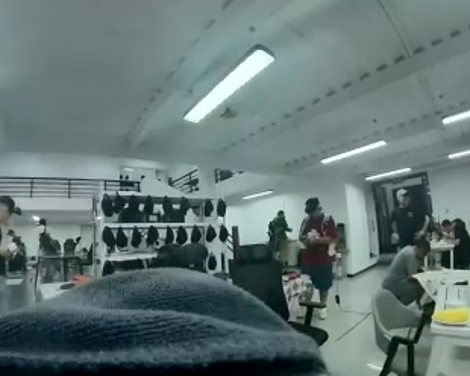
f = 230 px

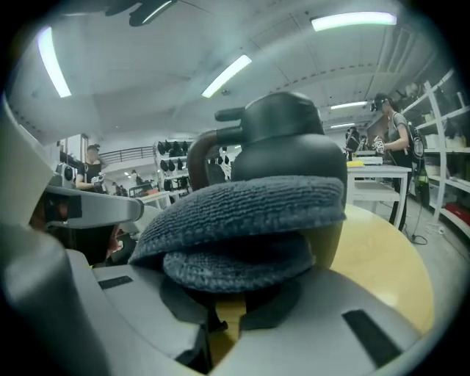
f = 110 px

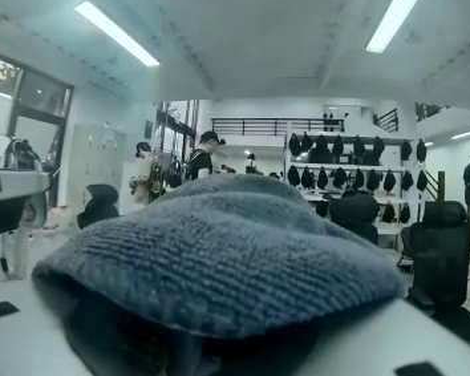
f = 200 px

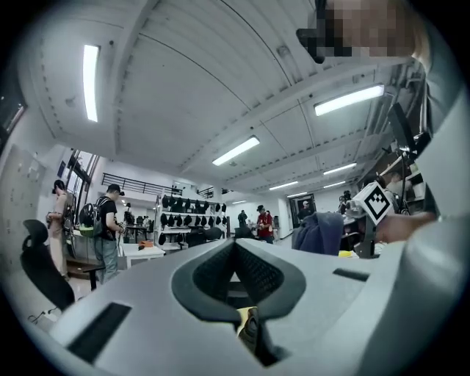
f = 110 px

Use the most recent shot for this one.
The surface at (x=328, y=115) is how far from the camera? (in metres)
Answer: 1.57
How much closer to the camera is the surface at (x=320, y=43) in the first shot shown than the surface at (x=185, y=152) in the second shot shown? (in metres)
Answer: 0.34
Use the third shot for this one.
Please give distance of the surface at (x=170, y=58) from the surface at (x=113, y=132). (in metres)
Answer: 1.65
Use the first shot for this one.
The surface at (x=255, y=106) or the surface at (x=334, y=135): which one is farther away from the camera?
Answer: surface at (x=334, y=135)
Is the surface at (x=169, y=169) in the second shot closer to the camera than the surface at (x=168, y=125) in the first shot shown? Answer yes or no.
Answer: yes
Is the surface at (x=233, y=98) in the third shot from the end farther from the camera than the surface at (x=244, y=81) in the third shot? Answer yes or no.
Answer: no
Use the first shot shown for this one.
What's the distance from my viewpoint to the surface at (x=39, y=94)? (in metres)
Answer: 1.89
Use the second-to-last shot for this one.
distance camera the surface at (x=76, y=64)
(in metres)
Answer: 2.29
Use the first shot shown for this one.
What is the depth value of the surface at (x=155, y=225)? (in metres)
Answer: 2.93
